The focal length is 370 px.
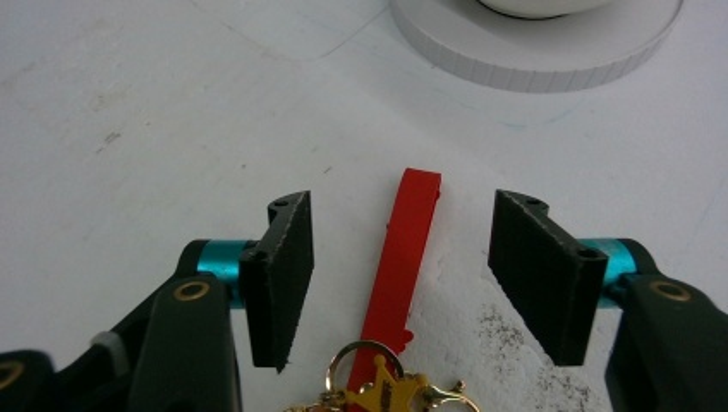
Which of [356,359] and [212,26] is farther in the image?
[212,26]

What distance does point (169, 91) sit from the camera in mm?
219

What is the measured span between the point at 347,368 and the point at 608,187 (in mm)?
142

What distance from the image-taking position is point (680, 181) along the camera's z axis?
0.170m

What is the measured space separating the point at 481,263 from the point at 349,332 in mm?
63

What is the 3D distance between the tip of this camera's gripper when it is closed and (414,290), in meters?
0.055

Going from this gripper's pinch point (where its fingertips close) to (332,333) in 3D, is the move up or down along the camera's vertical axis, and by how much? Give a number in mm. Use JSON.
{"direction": "down", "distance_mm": 46}

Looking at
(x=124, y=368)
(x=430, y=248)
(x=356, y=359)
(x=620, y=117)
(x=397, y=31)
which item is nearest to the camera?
(x=124, y=368)

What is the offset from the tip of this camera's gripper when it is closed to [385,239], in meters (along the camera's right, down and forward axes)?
(0.000, 0.008, 0.047)

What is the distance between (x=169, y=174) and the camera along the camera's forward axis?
7.57 inches

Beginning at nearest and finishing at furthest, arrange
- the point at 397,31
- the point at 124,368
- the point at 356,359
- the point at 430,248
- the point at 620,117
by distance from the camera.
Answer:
1. the point at 124,368
2. the point at 356,359
3. the point at 430,248
4. the point at 620,117
5. the point at 397,31

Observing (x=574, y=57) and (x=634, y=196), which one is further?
(x=574, y=57)

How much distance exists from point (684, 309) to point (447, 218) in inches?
4.37

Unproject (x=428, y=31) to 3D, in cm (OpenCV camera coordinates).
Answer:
(3.6, -9.6, 20.6)

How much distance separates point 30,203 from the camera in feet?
0.627

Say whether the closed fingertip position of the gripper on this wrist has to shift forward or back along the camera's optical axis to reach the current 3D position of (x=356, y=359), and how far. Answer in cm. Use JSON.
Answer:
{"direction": "forward", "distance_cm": 2.8}

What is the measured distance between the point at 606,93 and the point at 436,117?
90mm

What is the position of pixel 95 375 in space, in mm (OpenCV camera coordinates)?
(-44, 28, 60)

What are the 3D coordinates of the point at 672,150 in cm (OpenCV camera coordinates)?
(14.8, -2.6, 17.7)

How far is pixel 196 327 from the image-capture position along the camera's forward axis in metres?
0.057

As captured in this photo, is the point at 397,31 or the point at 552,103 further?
the point at 397,31

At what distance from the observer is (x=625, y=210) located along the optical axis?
166 mm

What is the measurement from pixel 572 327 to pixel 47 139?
26.6 centimetres

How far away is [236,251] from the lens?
3.10 inches

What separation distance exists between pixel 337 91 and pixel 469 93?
7.2 cm

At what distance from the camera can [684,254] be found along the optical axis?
0.155 meters

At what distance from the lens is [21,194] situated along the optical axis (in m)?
0.194
